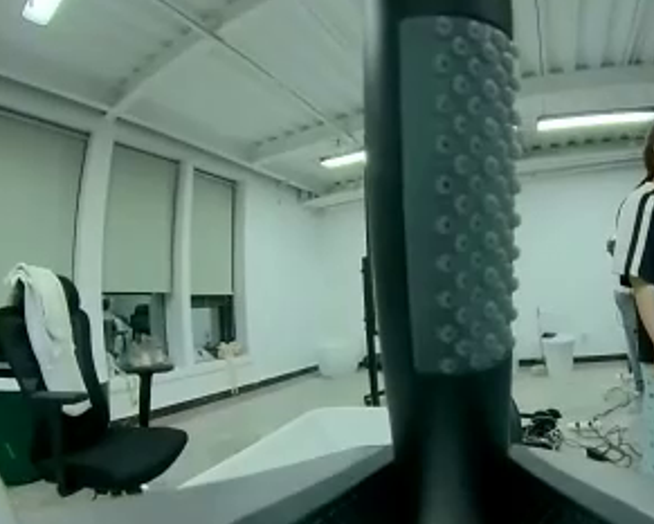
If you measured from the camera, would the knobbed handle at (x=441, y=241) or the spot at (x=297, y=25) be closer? The knobbed handle at (x=441, y=241)
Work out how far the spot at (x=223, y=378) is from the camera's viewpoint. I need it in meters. About 3.952 m
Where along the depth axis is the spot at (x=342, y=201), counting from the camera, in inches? About 193.6 in
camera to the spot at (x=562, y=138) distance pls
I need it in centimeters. About 327.5 cm
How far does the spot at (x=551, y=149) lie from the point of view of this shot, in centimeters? About 344.1 cm
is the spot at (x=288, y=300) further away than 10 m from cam No
